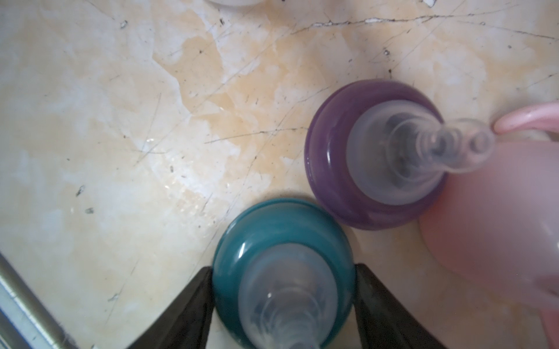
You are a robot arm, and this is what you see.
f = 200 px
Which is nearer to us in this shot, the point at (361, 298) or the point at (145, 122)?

the point at (361, 298)

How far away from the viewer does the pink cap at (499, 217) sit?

2.9 inches

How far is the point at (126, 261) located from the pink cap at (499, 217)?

6.3 inches

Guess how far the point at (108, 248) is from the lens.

3.7 inches

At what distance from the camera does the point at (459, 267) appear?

3.6 inches

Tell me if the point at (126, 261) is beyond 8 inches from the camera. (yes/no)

no

